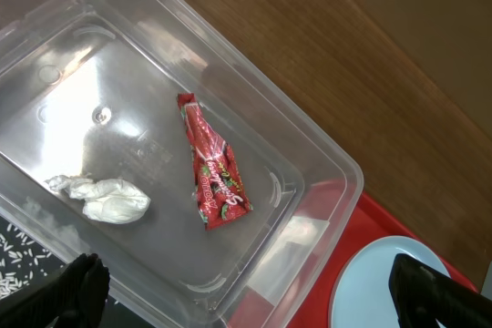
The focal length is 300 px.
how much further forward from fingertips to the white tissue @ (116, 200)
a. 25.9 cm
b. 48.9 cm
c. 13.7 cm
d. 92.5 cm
c
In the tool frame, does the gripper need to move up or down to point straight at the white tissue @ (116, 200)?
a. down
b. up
a
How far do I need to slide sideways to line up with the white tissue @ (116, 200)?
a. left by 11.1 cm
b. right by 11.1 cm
a
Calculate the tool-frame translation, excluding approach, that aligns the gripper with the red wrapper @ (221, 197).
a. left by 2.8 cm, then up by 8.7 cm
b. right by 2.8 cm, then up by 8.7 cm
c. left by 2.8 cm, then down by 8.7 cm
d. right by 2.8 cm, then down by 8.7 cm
c
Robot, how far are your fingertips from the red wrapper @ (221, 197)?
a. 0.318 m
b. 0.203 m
b
